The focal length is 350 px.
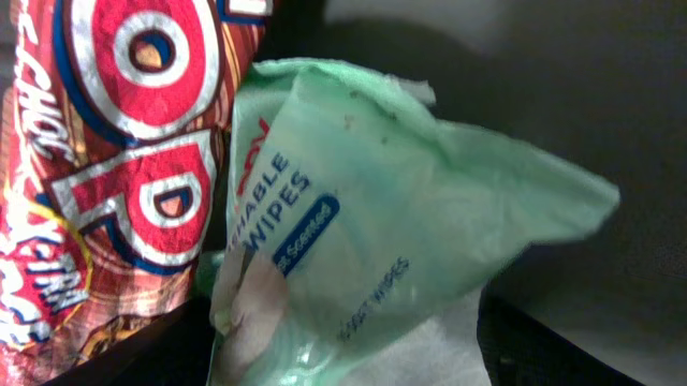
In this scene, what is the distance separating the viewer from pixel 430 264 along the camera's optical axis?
66 millimetres

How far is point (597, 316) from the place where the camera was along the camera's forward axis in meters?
0.087

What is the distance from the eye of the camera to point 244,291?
0.073 m

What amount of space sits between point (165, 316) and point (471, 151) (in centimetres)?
7.6

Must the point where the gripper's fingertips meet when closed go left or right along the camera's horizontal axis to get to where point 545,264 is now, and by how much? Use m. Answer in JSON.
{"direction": "right", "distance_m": 0.052}

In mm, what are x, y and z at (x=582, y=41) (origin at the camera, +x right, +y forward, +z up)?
(51, 75, 33)

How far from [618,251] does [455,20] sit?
67 mm

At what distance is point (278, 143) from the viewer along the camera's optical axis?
6.5 cm

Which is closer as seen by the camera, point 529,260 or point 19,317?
point 19,317

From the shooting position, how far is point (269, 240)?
69 millimetres

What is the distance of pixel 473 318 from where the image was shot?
0.323ft

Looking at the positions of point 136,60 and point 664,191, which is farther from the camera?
point 664,191

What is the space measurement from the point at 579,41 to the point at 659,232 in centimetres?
4.7

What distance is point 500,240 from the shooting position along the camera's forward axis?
6.6cm

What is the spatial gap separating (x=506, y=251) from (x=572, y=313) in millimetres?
42

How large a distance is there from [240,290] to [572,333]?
85mm

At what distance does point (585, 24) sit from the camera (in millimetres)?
74

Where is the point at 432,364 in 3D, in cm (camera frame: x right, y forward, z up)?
(2.6, 10.6, -5.2)

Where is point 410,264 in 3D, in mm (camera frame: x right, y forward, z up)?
(12, 66, -13)

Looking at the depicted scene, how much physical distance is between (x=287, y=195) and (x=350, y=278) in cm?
2.0

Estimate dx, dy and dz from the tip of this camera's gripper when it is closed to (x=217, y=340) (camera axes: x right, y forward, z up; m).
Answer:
(-0.030, -0.012, -0.001)

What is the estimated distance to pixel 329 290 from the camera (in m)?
0.069

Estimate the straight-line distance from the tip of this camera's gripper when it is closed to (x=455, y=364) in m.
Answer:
0.038
